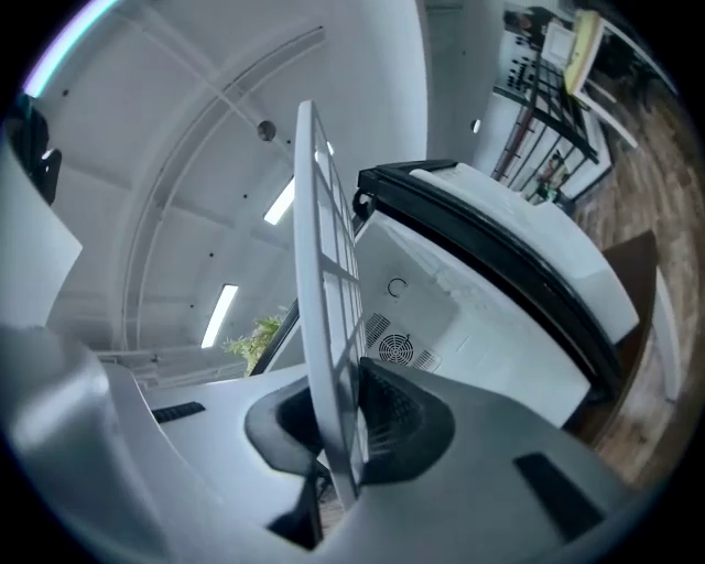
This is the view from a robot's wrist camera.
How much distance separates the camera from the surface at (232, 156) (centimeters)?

approximately 158.4 centimeters

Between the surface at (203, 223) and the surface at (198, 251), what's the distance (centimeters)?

approximately 46.2 centimeters

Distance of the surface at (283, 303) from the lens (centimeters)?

approximately 454.3 centimeters

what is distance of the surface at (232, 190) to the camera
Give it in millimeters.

approximately 1871 millimeters

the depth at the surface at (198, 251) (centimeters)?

approximately 193.9 centimeters

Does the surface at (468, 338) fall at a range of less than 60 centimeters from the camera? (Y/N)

Y

